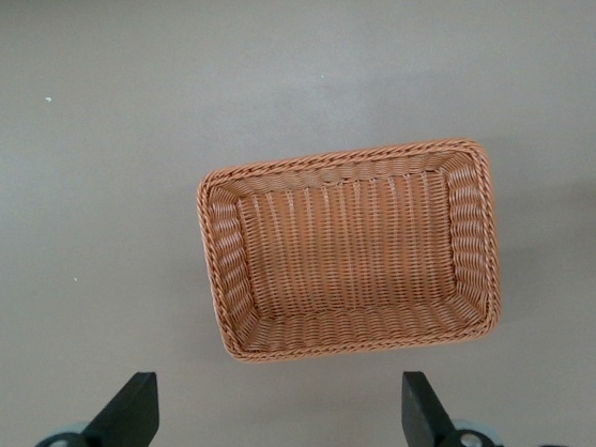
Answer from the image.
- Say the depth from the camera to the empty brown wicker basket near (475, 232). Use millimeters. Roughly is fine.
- 503 mm
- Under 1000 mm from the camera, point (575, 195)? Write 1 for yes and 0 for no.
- 1
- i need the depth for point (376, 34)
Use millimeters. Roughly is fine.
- 518 mm
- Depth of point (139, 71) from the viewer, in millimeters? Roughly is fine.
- 543 mm
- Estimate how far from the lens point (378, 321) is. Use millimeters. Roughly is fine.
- 539 mm
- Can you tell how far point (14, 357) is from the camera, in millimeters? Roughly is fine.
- 615 mm
